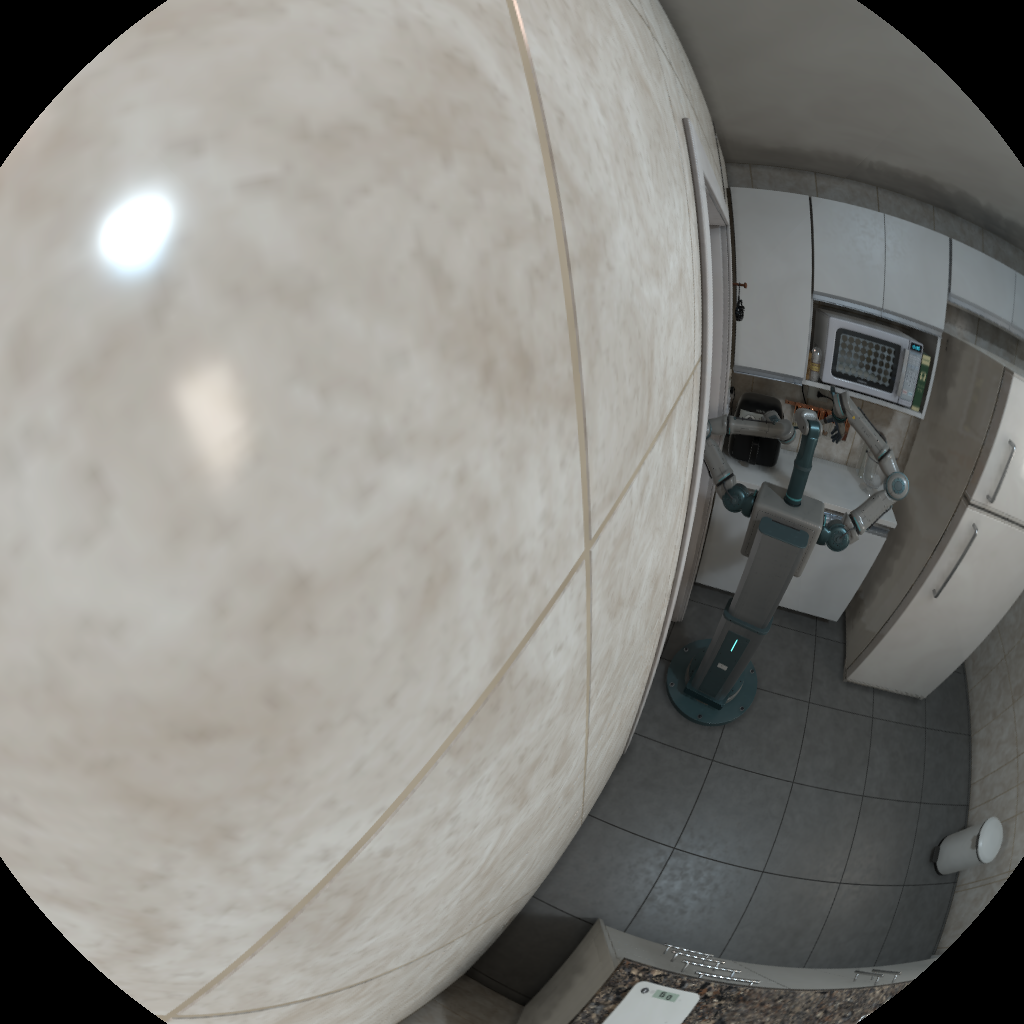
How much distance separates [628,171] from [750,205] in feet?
5.219

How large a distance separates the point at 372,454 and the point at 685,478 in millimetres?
517

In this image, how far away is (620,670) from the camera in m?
0.422

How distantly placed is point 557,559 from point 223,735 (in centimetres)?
13.8

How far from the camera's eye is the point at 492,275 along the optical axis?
0.084m

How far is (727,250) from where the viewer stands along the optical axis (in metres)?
0.900

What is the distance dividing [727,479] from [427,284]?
1367 millimetres

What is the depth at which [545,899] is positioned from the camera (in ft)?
3.215

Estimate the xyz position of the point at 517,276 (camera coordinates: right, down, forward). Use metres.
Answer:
(0.002, -0.068, 0.092)

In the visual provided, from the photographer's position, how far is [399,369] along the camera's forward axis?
70mm

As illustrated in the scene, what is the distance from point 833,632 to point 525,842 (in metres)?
2.498

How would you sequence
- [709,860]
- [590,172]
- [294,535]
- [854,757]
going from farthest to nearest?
[854,757] → [709,860] → [590,172] → [294,535]

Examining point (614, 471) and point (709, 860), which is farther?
point (709, 860)

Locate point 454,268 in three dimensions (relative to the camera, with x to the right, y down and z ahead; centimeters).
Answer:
(-1.3, -5.7, 7.3)

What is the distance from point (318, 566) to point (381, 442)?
2.8 centimetres

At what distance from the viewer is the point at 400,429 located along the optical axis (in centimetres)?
7.4

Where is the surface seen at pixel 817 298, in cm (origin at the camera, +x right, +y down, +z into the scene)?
(127.8, -89.3, 99.7)

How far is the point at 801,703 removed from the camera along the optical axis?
142.5 cm

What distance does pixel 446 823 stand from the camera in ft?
0.445

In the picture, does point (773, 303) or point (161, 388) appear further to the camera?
point (773, 303)

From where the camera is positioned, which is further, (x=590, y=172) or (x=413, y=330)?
(x=590, y=172)

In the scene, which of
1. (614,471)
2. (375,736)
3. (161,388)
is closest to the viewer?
(161,388)

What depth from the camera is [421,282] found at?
67 millimetres
